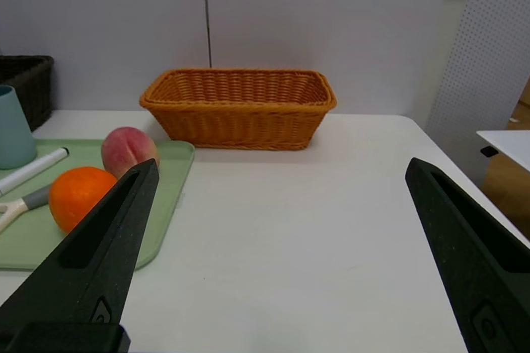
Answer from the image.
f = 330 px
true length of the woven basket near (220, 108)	25.7 centimetres
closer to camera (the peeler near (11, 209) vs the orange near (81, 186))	the orange
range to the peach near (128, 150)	40.8 centimetres
